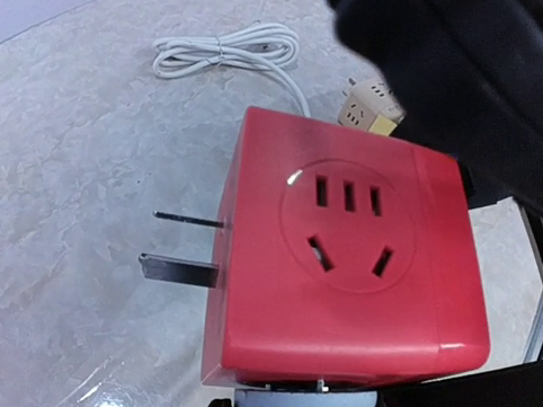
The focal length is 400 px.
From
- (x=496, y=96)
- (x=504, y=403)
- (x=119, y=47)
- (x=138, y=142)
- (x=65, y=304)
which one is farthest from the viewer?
(x=119, y=47)

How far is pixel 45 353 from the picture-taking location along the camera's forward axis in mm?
250

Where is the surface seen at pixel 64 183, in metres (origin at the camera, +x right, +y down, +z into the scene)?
(-0.188, -0.019, 0.329)

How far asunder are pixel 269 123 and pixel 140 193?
0.279 m

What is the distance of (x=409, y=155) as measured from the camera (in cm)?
9.2

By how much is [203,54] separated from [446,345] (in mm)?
439

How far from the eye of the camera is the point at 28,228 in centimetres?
29.8

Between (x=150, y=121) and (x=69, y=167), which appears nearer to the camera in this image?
(x=69, y=167)

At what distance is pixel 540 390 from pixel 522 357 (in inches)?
13.87

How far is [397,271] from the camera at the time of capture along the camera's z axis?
7.6cm

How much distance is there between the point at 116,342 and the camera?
26.9 cm

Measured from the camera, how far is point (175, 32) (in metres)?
0.478

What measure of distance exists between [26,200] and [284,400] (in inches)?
12.95

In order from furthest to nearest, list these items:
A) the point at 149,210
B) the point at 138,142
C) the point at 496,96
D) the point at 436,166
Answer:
the point at 138,142 > the point at 149,210 > the point at 436,166 > the point at 496,96

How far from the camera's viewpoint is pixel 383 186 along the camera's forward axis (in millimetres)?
85

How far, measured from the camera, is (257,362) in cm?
6.4

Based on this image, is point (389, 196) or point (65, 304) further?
point (65, 304)

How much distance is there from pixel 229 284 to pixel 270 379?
0.074ft

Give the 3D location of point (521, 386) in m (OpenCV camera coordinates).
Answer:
(0.053, 0.039, 0.067)

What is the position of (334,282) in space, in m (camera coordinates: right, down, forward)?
(0.012, 0.015, 0.072)

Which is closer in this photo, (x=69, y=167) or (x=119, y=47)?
(x=69, y=167)

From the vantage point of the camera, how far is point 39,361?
0.245 metres

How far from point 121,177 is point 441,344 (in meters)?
0.328
